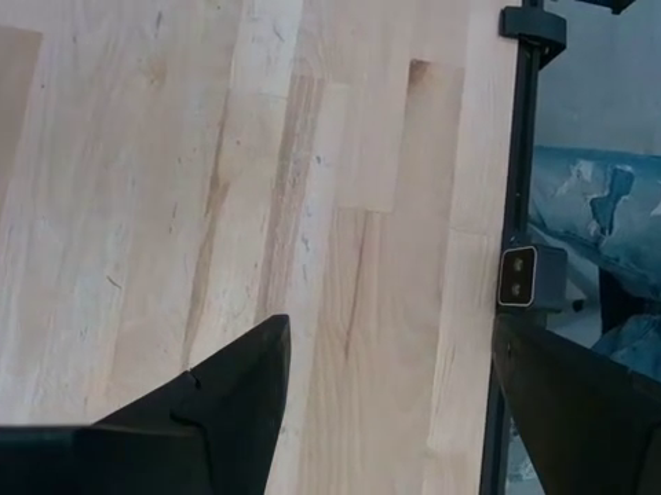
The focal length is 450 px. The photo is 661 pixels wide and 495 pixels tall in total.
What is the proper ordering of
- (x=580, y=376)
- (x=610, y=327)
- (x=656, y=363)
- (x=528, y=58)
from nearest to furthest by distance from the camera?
1. (x=580, y=376)
2. (x=528, y=58)
3. (x=656, y=363)
4. (x=610, y=327)

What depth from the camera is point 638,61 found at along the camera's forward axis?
1.363 metres

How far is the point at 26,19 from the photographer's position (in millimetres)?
341

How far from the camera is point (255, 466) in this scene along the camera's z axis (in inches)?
3.16

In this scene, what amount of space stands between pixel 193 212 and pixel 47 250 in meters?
0.104

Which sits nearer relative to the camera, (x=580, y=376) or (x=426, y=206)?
(x=580, y=376)

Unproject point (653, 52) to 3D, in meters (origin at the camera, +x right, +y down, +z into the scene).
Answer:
(1.032, -0.623, 1.374)

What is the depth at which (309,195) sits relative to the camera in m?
0.344

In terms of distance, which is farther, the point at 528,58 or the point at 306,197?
the point at 528,58

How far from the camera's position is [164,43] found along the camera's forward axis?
348 mm

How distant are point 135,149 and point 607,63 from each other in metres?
1.516

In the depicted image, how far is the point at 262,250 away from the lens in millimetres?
336

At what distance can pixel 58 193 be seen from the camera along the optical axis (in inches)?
12.93

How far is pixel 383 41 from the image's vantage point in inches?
14.35

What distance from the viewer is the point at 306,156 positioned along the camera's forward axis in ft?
1.141

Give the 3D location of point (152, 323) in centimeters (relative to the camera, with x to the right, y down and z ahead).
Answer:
(-12.7, 5.5, 32.3)

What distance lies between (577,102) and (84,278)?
4.715ft

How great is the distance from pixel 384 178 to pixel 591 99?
1.296 m

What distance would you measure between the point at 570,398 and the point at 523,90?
0.361 m

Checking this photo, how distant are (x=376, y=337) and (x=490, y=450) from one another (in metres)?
0.124

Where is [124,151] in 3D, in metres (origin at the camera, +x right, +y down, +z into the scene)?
(-0.152, -0.071, 0.336)

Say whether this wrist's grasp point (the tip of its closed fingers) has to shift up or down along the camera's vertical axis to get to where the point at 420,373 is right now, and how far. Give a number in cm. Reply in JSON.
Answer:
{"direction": "down", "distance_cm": 7.6}

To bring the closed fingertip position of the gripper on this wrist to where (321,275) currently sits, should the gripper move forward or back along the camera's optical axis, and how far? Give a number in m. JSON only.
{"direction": "forward", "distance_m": 0.229}

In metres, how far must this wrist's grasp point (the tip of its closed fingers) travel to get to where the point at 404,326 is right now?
0.237

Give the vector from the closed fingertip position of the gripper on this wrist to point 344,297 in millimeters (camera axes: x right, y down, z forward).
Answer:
(-4, 18, 229)

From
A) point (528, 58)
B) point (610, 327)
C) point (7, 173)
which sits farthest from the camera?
point (610, 327)

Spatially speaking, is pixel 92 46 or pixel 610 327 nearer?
pixel 92 46
